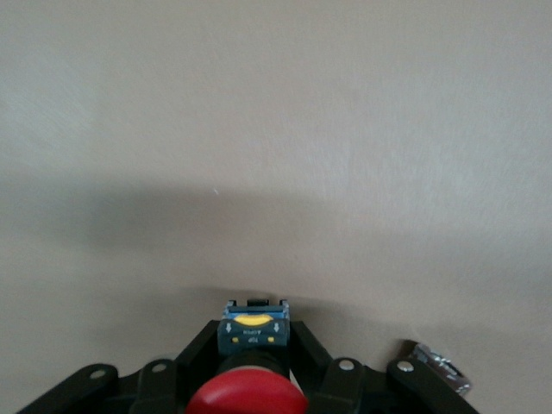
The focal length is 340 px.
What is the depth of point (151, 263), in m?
0.18
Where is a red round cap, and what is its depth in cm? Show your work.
Location: (240, 392)
Edge pixels: (197, 391), (299, 391)
Apparent size = 299 - 197 = 102 px
Actual size ≈ 2.9 cm
Depth = focal length * actual size / apparent size = 340 * 2.9 / 102 = 9.7 cm
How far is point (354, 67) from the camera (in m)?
0.17
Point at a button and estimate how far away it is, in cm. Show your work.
Location: (246, 319)
Edge pixels: (235, 320), (271, 320)
Apparent size = 271 - 235 = 36 px
Actual size ≈ 1.4 cm
Depth = focal length * actual size / apparent size = 340 * 1.4 / 36 = 13.2 cm
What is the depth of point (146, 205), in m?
0.17
